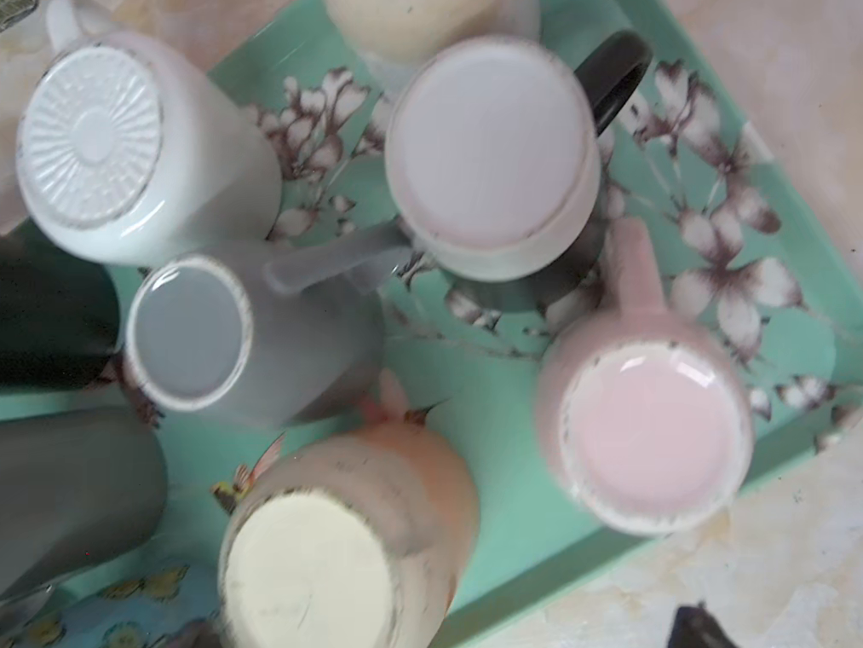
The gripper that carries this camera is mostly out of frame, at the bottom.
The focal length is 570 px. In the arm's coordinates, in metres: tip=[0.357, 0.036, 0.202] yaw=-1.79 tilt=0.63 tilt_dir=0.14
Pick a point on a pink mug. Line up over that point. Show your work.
Pink mug: at (646, 432)
Going straight down, the gripper lands at: (531, 474)
Error right in the picture: about 0.040 m
Error up in the picture: about 0.027 m
Picture right, in the arm's axes = (cos(yaw), sin(yaw)) = (cos(-1.79), sin(-1.79)) = (-0.217, -0.976)
Picture up, in the arm's axes = (-sin(yaw), cos(yaw)) = (0.976, -0.217)
Move = error right * picture right + error up * picture up = 0.040 * (-0.217, -0.976) + 0.027 * (0.976, -0.217) = (0.018, -0.045) m
Goal = tip + move = (0.357, 0.036) + (0.018, -0.045) = (0.375, -0.009) m
Distance to move = sqrt(0.018^2 + (-0.045)^2) = 0.048 m
Lined up before the move (within 0.02 m)? 0.048 >= 0.02, so no
